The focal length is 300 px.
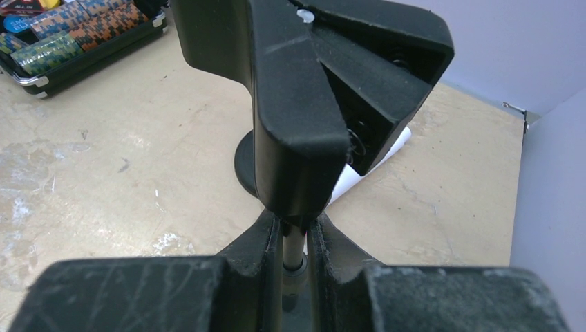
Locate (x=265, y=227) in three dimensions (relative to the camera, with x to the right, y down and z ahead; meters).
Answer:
(-0.011, 0.020, 0.105)

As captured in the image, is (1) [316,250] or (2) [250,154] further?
(2) [250,154]

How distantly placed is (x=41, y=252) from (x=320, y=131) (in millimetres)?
376

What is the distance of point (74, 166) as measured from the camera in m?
0.351

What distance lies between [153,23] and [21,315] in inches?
19.48

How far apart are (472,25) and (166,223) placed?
501mm

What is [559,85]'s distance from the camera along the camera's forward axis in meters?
0.453

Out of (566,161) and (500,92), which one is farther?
(500,92)

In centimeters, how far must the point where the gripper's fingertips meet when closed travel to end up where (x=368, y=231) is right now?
23.8

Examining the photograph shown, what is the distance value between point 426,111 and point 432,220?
0.588 feet

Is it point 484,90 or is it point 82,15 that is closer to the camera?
point 82,15

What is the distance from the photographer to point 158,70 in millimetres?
432

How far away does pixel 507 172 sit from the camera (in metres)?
0.434

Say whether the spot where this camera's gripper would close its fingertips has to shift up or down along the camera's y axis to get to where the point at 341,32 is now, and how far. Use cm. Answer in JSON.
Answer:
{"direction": "up", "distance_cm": 7.2}

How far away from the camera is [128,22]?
0.416m

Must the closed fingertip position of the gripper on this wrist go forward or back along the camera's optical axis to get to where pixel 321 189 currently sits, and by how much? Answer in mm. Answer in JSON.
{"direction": "back", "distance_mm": 80}

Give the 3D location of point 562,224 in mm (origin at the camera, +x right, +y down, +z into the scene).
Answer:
(314, 65, 353)

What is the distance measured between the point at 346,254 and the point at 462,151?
1.408ft

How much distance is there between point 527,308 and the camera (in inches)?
1.22

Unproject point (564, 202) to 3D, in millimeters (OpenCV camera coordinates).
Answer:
(328, 40, 365)

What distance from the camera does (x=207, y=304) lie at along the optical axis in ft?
0.106

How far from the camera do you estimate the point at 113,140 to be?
373 millimetres

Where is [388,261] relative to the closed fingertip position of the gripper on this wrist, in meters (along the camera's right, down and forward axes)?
(0.107, 0.080, 0.202)

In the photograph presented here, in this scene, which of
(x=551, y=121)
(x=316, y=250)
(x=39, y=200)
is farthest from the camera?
(x=551, y=121)

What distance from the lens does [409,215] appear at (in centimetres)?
38.1

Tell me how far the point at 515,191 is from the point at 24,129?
650 millimetres

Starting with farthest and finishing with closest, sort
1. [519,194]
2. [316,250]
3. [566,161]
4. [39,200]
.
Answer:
[519,194] → [566,161] → [39,200] → [316,250]
